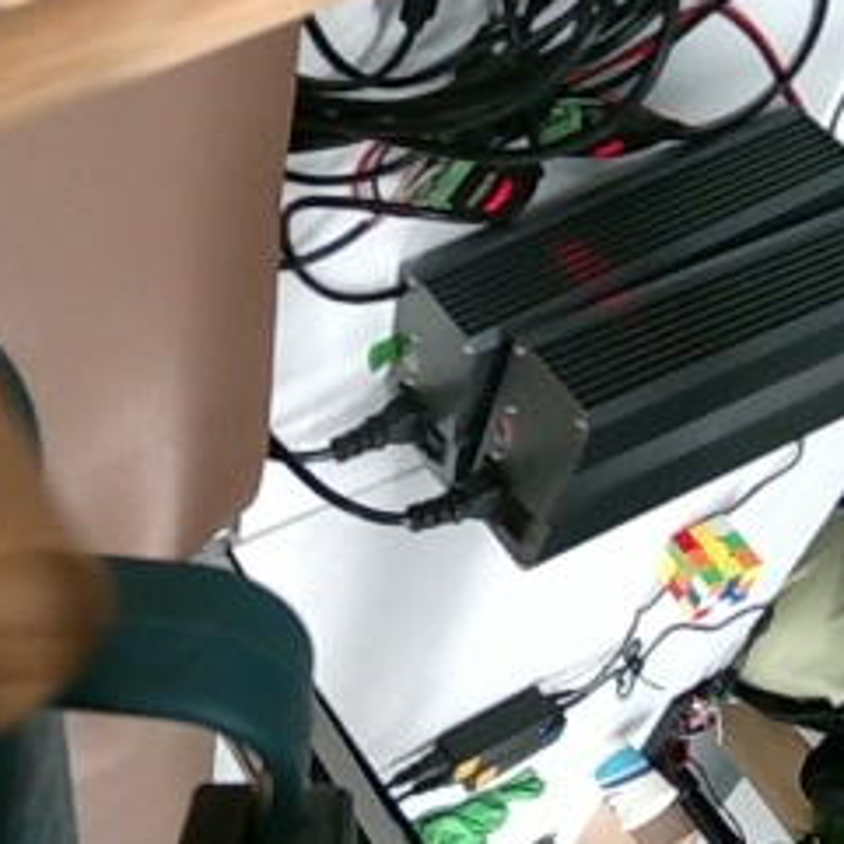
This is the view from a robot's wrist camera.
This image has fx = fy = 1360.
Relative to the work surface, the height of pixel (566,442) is one hundred eight millimetres.
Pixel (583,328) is seventy-two millimetres above the work surface.
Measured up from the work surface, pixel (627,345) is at eighty-nine millimetres.
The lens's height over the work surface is three hundred thirty-eight millimetres.
